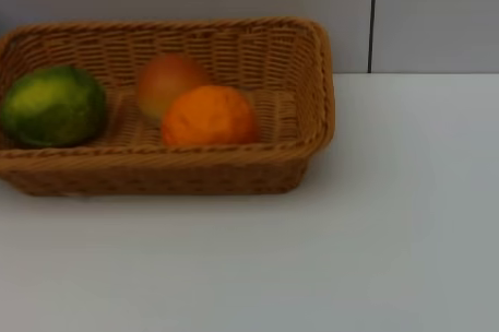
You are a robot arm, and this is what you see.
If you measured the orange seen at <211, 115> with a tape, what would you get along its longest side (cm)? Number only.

6.9

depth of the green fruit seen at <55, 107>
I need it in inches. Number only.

20.3

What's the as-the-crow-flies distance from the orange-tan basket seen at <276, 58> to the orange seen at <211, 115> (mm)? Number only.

143

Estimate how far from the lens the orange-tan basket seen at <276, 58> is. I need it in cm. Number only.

61.1

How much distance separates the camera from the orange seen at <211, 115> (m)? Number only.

0.496

